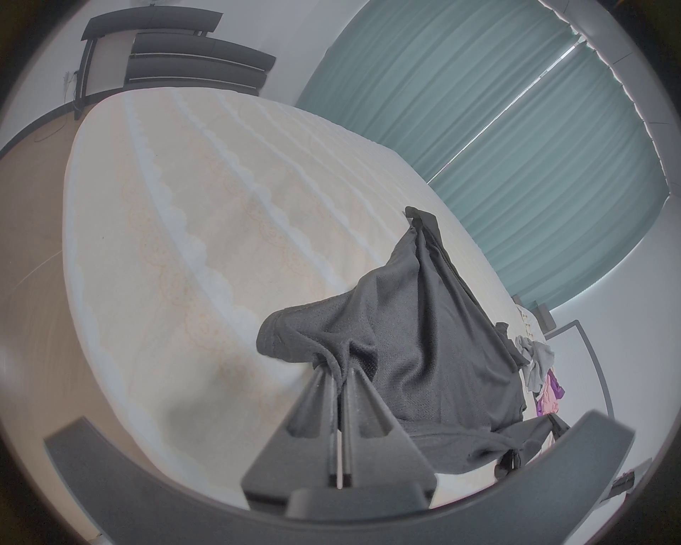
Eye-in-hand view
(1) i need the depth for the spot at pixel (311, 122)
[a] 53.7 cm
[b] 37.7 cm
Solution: b
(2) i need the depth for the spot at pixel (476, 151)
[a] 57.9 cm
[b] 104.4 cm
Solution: b
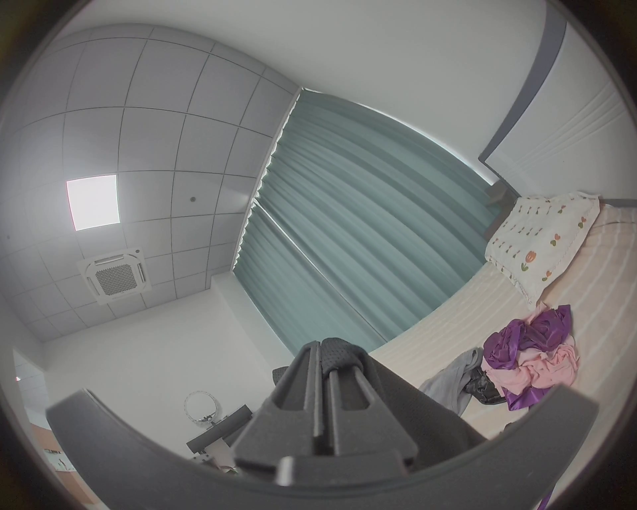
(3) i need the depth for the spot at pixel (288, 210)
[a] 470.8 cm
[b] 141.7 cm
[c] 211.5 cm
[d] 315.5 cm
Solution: c
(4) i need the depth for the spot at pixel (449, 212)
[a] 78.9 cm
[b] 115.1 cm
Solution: b
